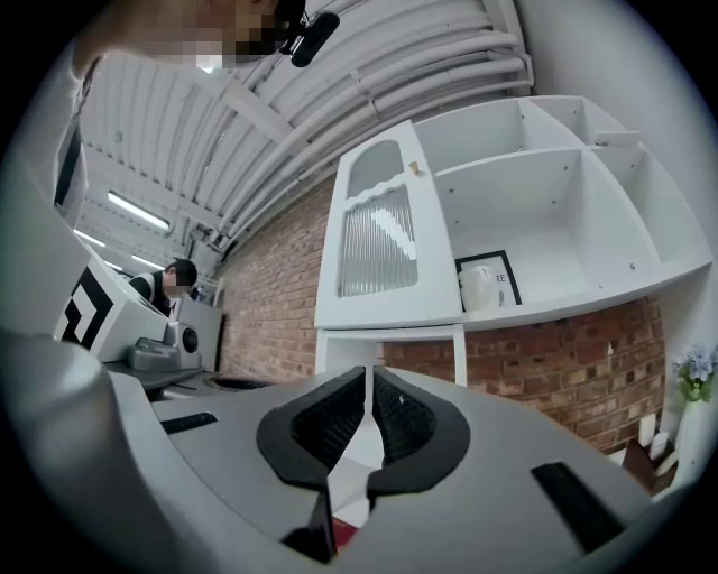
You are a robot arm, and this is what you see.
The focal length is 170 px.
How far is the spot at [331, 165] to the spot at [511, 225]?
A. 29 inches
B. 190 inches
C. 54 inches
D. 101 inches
C.
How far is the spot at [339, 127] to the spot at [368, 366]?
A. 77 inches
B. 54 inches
B.
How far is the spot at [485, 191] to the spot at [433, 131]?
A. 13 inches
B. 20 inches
A.
